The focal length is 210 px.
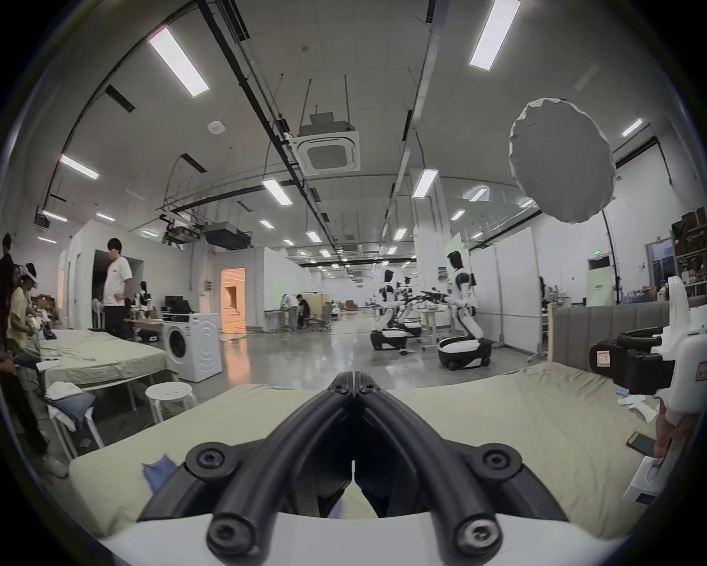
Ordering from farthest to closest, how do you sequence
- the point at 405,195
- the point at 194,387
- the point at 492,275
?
the point at 405,195 → the point at 492,275 → the point at 194,387

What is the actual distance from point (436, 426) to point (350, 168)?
383.7 cm

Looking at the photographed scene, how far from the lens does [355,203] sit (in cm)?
800.3

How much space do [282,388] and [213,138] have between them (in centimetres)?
616.5

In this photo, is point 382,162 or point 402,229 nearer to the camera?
point 382,162

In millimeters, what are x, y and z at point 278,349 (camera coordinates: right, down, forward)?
(-1701, 1471, 4396)

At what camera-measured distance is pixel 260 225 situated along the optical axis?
857.5cm

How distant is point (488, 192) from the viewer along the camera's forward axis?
6.932m

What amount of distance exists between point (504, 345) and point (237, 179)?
329.52 inches

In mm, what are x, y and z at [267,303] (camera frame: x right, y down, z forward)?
(-3120, 710, 7109)

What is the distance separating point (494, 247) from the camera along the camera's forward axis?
3147 millimetres

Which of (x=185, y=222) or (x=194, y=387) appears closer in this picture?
(x=194, y=387)

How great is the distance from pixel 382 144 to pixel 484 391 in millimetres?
6241

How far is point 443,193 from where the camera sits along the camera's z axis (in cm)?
704.2

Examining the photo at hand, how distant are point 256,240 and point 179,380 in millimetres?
7683

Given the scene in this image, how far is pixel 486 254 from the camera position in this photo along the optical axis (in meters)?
3.464

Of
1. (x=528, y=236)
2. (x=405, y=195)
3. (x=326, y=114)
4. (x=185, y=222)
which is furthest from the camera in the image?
(x=405, y=195)

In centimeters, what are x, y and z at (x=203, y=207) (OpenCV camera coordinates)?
(-549.6, -281.6, 605.8)

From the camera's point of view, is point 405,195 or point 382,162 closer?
point 382,162

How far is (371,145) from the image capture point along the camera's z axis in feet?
16.855

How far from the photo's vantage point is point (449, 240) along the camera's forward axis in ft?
20.135

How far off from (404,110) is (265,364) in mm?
6159

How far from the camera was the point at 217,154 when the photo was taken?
4415 millimetres
